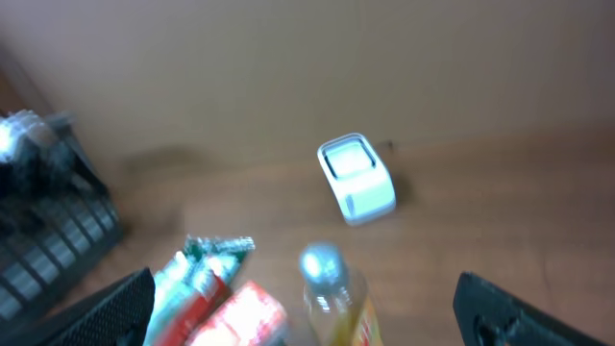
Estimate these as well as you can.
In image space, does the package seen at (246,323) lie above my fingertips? No
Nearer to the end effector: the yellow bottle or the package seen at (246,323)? The yellow bottle
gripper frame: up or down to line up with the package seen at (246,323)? Down
